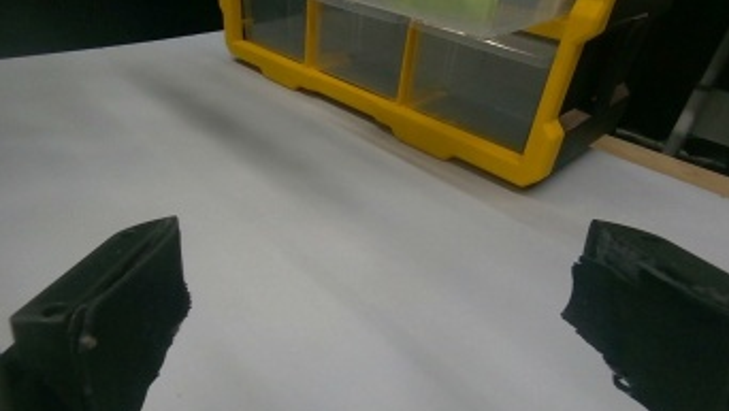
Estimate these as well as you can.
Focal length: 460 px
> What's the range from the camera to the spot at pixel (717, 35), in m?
1.346 m
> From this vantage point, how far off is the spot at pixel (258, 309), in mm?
229 mm
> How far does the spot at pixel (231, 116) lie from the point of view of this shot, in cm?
41.4 cm
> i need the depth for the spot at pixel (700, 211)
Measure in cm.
35.2 cm
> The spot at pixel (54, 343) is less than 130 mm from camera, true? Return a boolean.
true
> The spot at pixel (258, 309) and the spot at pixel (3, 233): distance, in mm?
165 mm
